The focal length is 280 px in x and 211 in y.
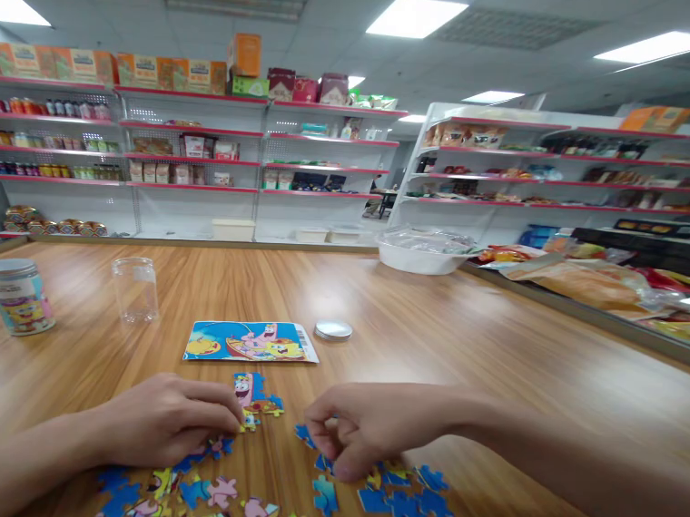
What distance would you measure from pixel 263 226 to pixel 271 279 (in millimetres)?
2414

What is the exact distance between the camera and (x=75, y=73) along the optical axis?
1.604 m

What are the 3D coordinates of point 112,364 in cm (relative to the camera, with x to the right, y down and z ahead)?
(-25.9, 16.1, 25.2)

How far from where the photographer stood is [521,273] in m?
0.822

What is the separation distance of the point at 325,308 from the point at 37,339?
431 millimetres

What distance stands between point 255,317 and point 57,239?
0.770m

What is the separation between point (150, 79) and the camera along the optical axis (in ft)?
6.155

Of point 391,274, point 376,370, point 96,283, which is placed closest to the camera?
point 376,370

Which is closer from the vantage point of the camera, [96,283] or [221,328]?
[221,328]

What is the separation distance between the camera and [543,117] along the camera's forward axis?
3.071m

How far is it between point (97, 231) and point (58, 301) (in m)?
2.737

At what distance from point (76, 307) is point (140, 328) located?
0.135m

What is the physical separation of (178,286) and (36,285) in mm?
238

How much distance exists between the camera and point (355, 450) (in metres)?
0.208

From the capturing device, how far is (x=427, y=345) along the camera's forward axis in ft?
1.481

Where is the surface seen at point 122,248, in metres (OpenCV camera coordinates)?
(-0.596, -0.043, 0.641)

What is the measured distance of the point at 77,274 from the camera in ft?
1.511

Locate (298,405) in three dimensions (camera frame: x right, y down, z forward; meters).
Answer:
(-0.044, 0.195, 0.272)

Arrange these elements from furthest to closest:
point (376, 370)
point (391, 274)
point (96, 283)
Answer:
1. point (391, 274)
2. point (96, 283)
3. point (376, 370)

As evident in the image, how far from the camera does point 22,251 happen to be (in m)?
0.509

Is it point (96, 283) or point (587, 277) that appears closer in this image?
point (96, 283)

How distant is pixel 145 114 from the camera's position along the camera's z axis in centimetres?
204.1

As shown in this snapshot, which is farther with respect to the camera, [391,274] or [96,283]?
[391,274]
